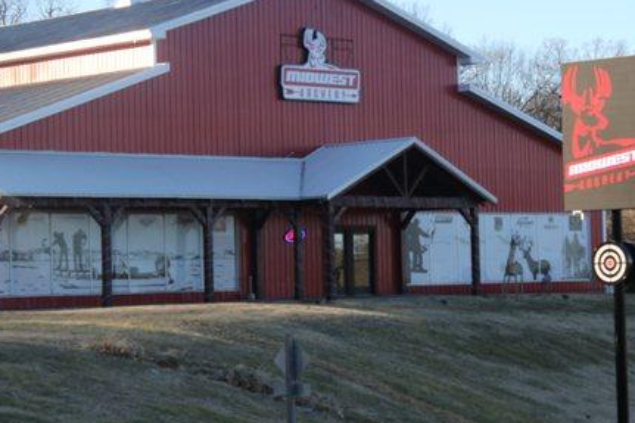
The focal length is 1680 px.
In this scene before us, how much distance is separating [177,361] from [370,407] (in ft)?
10.9

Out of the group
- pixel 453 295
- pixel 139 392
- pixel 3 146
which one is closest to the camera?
pixel 139 392

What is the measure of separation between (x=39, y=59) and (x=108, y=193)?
8.99 meters

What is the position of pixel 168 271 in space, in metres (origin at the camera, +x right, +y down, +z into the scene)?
(-3.65, 1.48, 41.30)

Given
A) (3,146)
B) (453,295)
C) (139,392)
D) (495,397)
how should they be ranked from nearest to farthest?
(139,392) < (495,397) < (3,146) < (453,295)

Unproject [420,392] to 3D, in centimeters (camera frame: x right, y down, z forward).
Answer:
(187, 328, 3041)

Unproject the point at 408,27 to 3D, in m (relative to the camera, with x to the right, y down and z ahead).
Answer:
(2.56, -5.16, 47.05)

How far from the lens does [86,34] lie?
44554 mm

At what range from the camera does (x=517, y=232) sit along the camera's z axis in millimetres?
48712

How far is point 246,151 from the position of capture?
43227 mm

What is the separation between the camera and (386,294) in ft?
150

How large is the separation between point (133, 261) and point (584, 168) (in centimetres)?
1590

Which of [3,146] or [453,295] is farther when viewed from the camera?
[453,295]

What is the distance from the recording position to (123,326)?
30.4 metres

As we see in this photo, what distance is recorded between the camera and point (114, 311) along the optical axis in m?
34.7

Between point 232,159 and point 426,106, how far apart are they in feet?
23.5

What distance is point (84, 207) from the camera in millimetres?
37542

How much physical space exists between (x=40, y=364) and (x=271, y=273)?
1795 cm

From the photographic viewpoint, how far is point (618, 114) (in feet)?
88.7

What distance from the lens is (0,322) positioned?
105 feet

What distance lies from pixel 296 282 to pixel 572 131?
47.9 ft

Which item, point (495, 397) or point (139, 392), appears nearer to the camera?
point (139, 392)

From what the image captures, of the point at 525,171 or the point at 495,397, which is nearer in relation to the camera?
the point at 495,397
